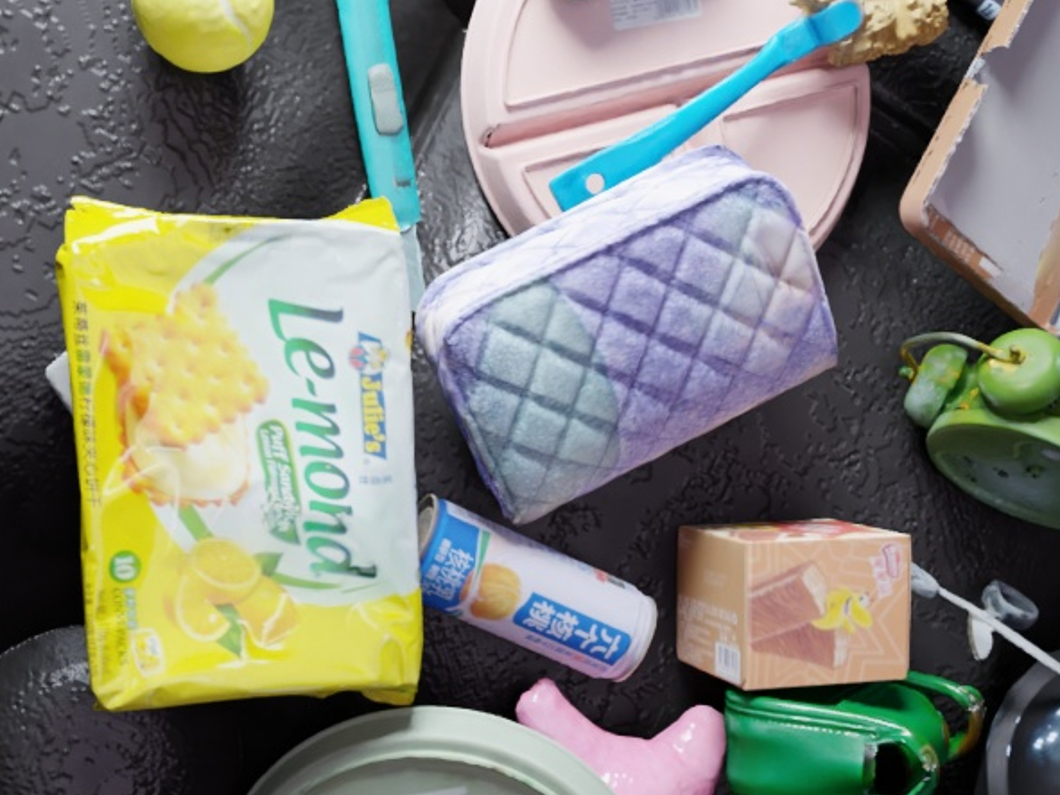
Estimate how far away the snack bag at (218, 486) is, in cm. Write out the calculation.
Edges: (241, 217), (241, 700)
Physical span ≈ 22.7 cm
Apparent span = 700 - 217 = 483 px
Focal length ≈ 1650 px
Distance = focal length × physical span / apparent span = 1650 × 22.7 / 483 = 77.5 cm
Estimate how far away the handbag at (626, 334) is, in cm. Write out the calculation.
Edges: (456, 414), (807, 236)
Physical span ≈ 19.6 cm
Apparent span = √((807 - 456)² + (414 - 236)²) = 394 px
Distance = focal length × physical span / apparent span = 1650 × 19.6 / 394 = 82.1 cm
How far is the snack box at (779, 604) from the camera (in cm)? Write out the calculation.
Edges: (677, 601), (912, 601)
Physical span ≈ 12.5 cm
Apparent span = 912 - 677 = 235 px
Distance = focal length × physical span / apparent span = 1650 × 12.5 / 235 = 87.8 cm
